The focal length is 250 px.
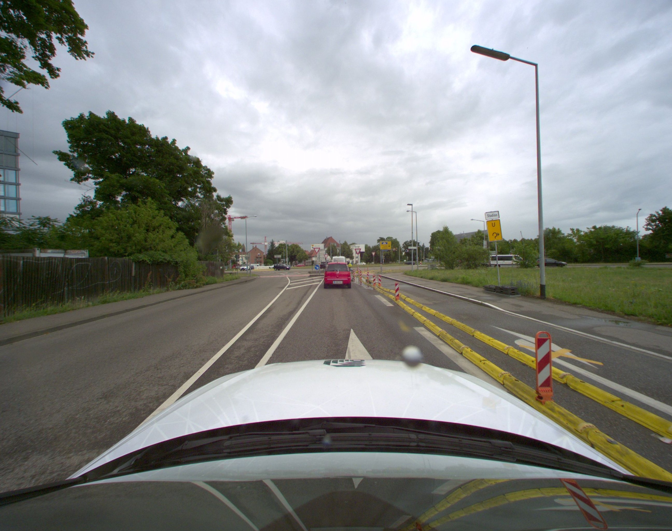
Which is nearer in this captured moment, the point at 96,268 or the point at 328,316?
the point at 328,316

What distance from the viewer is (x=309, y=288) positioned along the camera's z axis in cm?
1541

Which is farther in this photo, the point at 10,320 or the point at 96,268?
the point at 96,268

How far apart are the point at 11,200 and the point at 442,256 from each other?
80847 millimetres

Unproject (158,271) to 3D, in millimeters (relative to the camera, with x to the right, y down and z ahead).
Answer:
(-11411, 433, 15753)

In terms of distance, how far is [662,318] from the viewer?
5739 mm

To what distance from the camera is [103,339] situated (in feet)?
18.7

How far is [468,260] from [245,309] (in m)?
32.2

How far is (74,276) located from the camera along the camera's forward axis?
10027 millimetres

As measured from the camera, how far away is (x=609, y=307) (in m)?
6.99

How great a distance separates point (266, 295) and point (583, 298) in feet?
41.4

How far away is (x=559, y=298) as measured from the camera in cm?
865

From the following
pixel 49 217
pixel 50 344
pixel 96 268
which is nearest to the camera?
pixel 50 344

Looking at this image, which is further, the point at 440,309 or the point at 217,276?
the point at 217,276

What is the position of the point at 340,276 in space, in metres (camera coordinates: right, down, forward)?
(-0.01, 0.73, 14.99)

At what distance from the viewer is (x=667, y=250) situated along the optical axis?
49380mm

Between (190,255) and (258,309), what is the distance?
43.8ft

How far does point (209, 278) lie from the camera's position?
21676 millimetres

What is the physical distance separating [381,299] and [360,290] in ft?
11.8

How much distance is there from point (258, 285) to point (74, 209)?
45.7ft

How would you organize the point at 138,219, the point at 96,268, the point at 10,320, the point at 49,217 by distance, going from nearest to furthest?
the point at 10,320 → the point at 96,268 → the point at 138,219 → the point at 49,217

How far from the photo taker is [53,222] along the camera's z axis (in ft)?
77.3

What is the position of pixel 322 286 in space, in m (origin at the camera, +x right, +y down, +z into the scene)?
(-1.18, 1.45, 16.70)
